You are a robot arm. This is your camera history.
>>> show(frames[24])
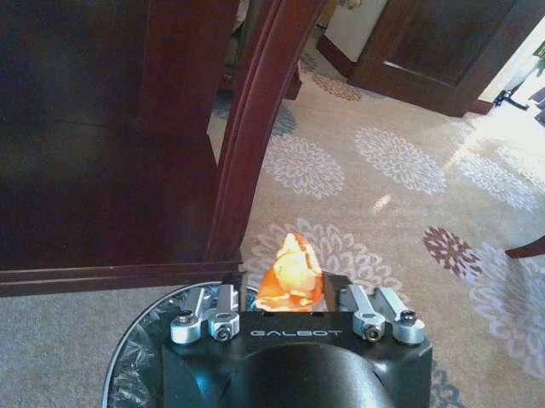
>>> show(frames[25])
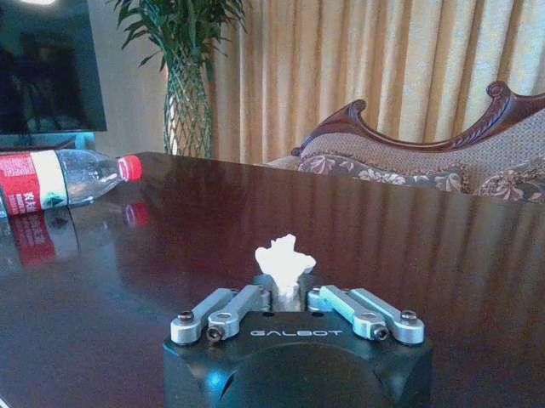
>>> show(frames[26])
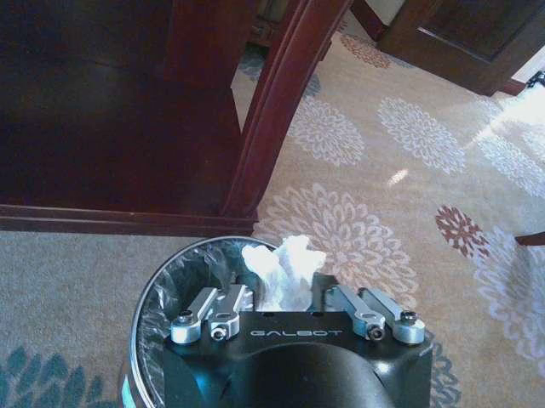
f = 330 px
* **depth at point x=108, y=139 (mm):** 672
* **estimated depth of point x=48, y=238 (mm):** 580
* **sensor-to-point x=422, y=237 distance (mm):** 986
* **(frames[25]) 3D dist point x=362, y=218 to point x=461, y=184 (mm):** 1159
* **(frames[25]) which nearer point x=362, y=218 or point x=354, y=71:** point x=362, y=218
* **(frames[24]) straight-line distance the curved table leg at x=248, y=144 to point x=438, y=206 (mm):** 1008
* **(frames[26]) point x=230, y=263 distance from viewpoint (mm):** 410
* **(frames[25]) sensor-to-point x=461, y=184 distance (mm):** 1298
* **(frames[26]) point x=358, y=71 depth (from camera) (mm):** 1531
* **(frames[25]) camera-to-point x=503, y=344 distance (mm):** 177
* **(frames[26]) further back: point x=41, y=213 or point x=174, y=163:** point x=174, y=163
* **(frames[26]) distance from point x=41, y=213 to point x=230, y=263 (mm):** 377
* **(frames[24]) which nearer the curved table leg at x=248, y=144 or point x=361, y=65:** curved table leg at x=248, y=144
